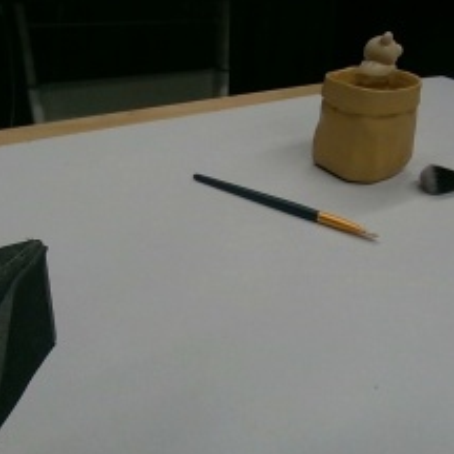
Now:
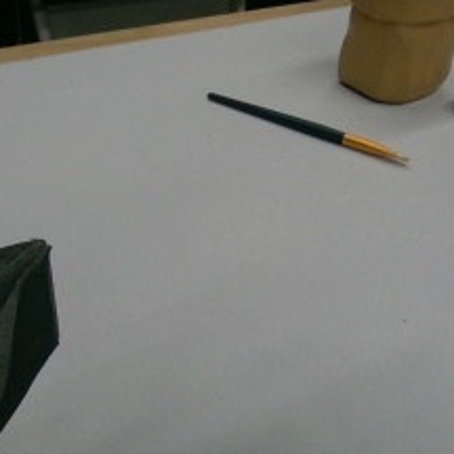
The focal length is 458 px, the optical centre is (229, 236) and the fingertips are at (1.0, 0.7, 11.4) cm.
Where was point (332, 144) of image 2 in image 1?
[308, 221]
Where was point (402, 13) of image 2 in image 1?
[366, 107]
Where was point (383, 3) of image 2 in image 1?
[349, 99]
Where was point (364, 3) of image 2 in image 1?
[333, 98]
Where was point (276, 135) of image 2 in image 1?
[256, 213]
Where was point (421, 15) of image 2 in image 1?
[383, 109]
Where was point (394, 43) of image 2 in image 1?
[360, 131]
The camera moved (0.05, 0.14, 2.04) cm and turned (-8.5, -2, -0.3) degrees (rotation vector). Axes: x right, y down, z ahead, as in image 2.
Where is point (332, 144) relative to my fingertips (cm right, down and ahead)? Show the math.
Same point in image 1: (308, 221)
Lens distortion: small
Corrected for the turn = (308, 221) rotated by (8.5, 2, 0.3) degrees = (326, 152)
Shift in y = 152 − 144 = 8 px, too small to triangulate
Depth ≈ 29.7 cm
Right of the camera = (x − centre x) × depth ÷ focal length = (332 − 229) × 29.7 ÷ 458 = 6.7 cm
Down from the camera = (y − centre y) × depth ÷ focal length = (144 − 236) × 29.7 ÷ 458 = -6.0 cm
From the fingertips = (right, down, depth) − fingertips = (6.7, -6.0, 29.7) − (1.0, 0.7, 11.4) = (5.7, -6.7, 18.3) cm
Between the fingers? no
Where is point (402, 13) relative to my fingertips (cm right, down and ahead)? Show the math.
Same point in image 1: (366, 107)
Lens distortion: small
Corrected for the turn = (366, 107) rotated by (8.5, 2, 0.3) degrees = (393, 29)
Shift in y = 29 − 13 = 16 px
Pixels from centre = 29 − 236 = -207 px
Depth = (focal length × move down − pixels from centre × move ahead) ÷ shift = (458 × 0.14 − (-207) × 2.04) ÷ 16 = (64.12 − (-422.28)) ÷ 16 = 486.4 ÷ 16 = 30.4 cm
Right of the camera ≈ 11.6 cm
Down from the camera ≈ -14.9 cm
From the fingertips = (right, down, depth) − fingertips = (11.6, -14.9, 30.4) − (1.0, 0.7, 11.4) = (10.6, -15.6, 19.0) cm
Between the fingers? no
